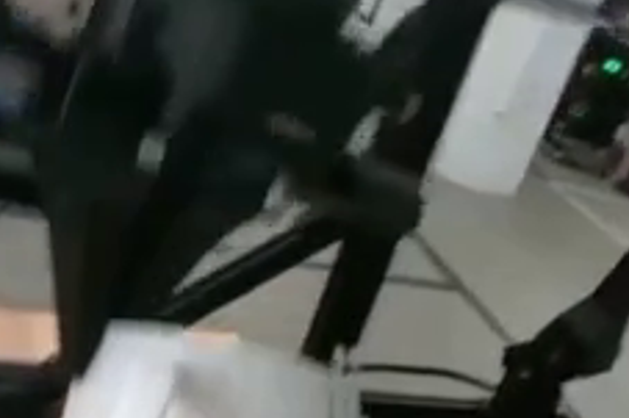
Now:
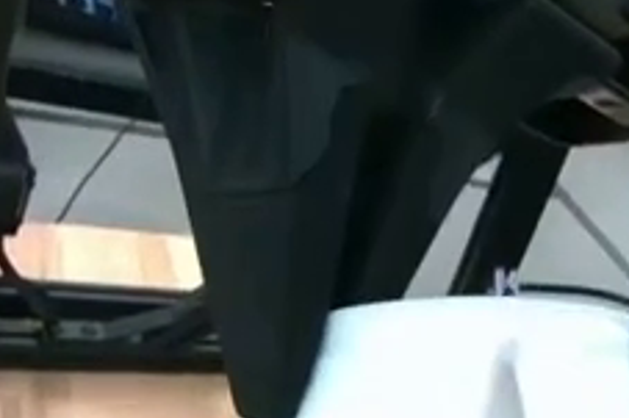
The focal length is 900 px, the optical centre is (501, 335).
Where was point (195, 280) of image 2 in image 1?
[49, 349]
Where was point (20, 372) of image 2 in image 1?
out of view
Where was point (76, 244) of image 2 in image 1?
out of view
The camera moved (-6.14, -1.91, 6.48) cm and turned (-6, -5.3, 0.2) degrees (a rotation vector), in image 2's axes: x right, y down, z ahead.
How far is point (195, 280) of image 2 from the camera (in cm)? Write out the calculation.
In image 1: (49, 349)
Lens distortion: small
With the camera's turn undone = (49, 349) rotated by (6, 5.3, -0.2) degrees = (147, 257)
Shift in x = 147 - 195 = -48 px
Pixels from centre = 147 - 501 = -354 px
Depth = (focal length * move right - pixels from centre * move ahead) / shift = (900 * (-6.14) - (-354) * 6.48) / (-48) = (-5526 - (-2293.92)) / (-48) = -3232.08 / (-48) = 67.3 cm
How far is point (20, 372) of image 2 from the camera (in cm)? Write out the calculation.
In image 1: out of view, so can't triangulate
Depth: about 55.6 cm
